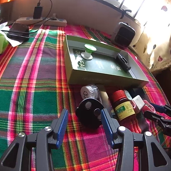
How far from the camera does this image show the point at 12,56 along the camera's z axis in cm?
15.4

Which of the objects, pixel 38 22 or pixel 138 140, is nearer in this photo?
pixel 138 140

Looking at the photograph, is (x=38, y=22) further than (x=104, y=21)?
No

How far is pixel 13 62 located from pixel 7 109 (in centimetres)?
10.8

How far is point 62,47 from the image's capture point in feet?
0.778

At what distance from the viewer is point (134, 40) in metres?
0.588

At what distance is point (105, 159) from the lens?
0.327ft

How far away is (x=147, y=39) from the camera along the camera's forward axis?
0.526m

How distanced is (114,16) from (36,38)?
52.2cm

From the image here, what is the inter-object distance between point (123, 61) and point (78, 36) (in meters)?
0.198

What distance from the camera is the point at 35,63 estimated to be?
166 millimetres

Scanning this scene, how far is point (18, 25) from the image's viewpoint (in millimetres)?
215

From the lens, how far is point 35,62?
170 millimetres

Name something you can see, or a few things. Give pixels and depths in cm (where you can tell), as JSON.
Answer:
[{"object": "plaid cloth", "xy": [24, 90], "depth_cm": 12.4}, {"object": "round disc", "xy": [89, 112], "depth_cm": 12.4}, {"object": "brown glass bottle", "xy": [123, 106]}]

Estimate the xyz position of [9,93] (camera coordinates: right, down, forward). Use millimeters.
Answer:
(-122, 11, 110)

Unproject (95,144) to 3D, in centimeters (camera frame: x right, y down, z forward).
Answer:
(1.5, 8.6, 11.2)

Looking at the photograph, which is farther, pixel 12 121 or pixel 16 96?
pixel 16 96

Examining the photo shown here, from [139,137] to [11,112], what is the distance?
0.528 feet
